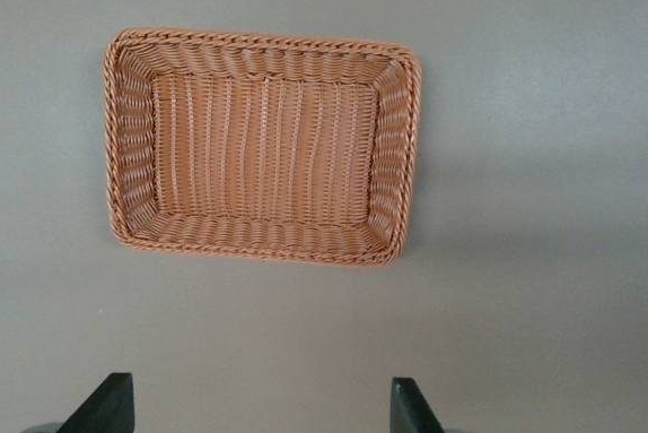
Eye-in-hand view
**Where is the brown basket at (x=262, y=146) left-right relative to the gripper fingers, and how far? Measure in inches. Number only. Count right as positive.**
-1.0

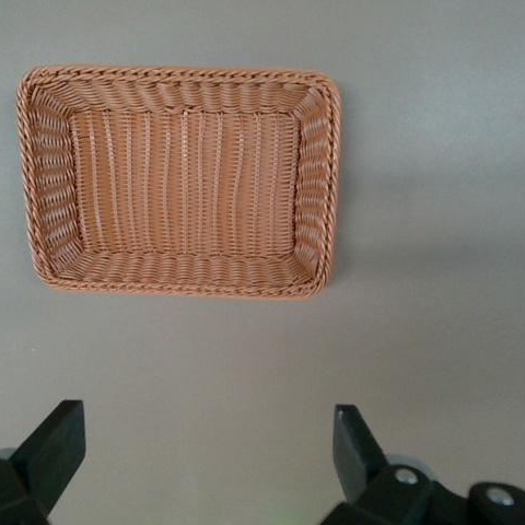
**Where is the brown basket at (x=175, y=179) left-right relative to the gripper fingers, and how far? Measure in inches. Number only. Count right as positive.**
-2.6

